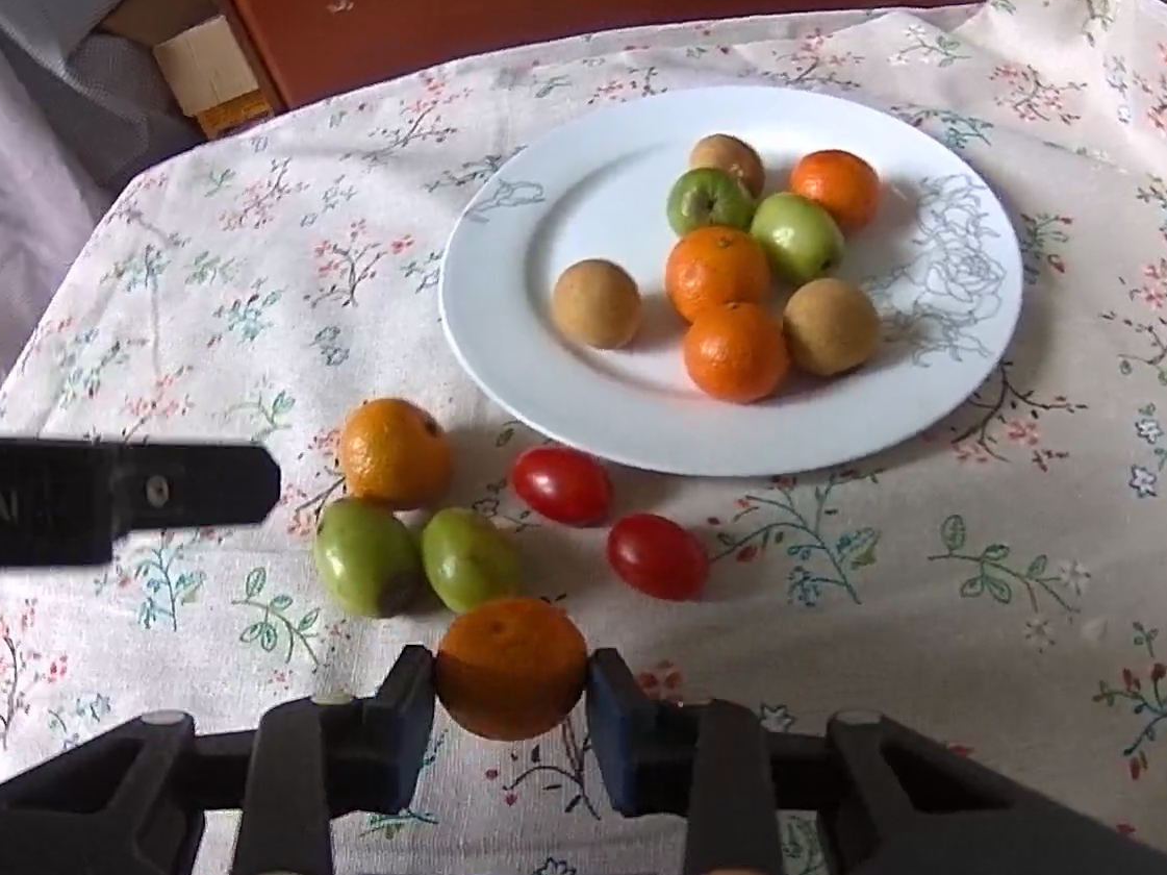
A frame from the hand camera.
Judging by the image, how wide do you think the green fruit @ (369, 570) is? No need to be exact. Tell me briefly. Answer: Measured across, the green fruit @ (369, 570) comes to 3 centimetres.
